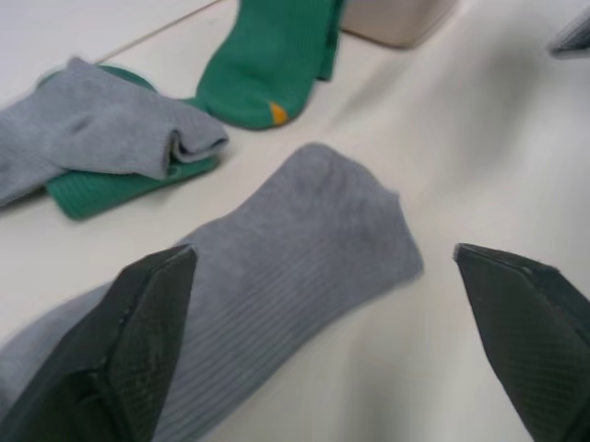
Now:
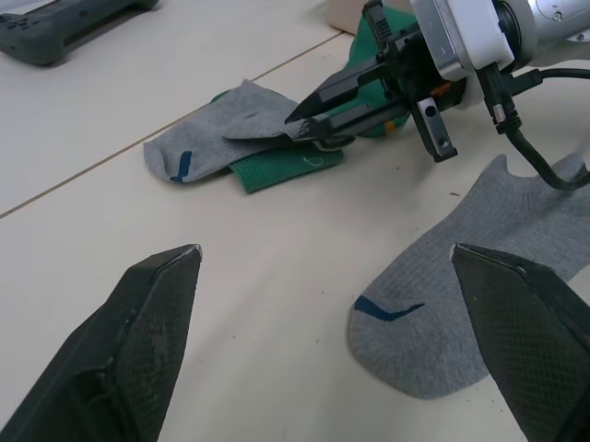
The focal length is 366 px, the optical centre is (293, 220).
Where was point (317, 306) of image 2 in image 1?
hidden
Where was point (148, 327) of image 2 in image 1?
on the gripper
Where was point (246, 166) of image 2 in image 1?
[67, 185]
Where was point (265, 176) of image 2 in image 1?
[94, 198]
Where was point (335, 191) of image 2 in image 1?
[196, 211]
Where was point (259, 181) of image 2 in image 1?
[87, 204]
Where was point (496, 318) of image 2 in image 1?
on the gripper
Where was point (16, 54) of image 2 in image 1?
out of view
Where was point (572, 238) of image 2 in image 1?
hidden
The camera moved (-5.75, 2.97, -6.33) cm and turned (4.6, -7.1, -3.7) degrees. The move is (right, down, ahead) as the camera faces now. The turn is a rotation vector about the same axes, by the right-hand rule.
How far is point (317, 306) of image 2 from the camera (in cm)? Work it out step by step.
Same point in image 1: hidden, so can't triangulate
Depth by eye: about 20.6 cm
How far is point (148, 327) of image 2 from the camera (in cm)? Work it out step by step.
Same point in image 1: it moves with the camera, so can't triangulate
Depth by eye: about 6.6 cm
